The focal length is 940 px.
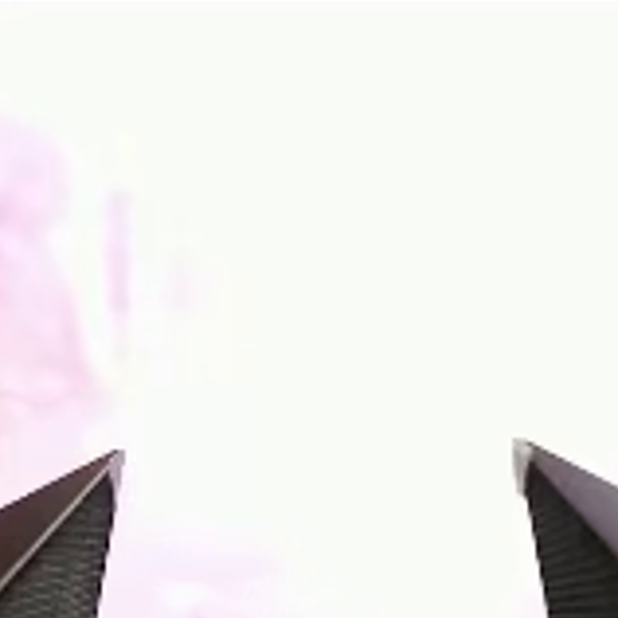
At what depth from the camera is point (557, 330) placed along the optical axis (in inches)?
11.79

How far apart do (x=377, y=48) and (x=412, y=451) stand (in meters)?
0.132

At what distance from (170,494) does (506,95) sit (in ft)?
0.580

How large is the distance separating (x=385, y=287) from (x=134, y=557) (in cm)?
13.4

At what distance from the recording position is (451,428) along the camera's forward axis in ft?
1.014

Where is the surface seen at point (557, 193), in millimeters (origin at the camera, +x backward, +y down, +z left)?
(-297, -36, -78)

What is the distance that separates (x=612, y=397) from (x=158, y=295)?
15.4 centimetres

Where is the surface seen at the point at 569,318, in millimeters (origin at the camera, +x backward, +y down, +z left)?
(-299, 3, -82)

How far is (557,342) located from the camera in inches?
11.80

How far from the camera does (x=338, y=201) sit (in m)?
0.311

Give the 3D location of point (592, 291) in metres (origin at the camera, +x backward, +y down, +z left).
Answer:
(-0.296, -0.005, -0.089)

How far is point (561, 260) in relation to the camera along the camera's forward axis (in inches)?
11.73

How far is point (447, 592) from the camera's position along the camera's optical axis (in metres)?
0.314

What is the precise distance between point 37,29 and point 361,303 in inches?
5.81

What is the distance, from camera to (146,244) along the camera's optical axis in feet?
1.069

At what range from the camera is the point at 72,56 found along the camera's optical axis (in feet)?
1.070

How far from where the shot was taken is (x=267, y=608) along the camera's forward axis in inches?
12.97
